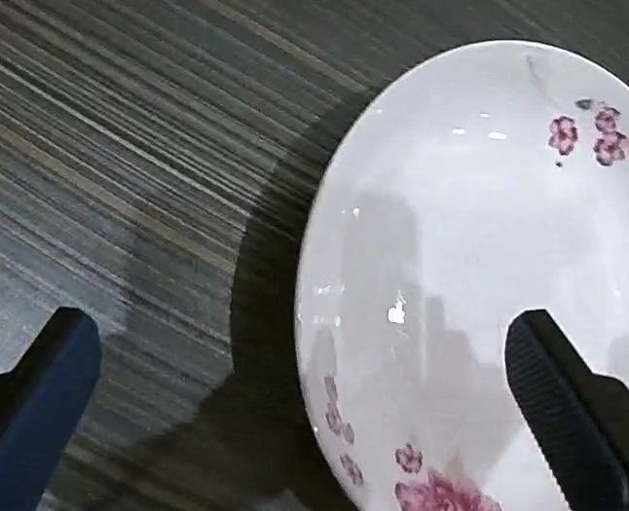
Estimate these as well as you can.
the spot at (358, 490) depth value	6.3 inches.
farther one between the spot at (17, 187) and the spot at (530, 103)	The spot at (530, 103).
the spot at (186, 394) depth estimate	7.1 inches.
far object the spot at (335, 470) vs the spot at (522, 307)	The spot at (522, 307).
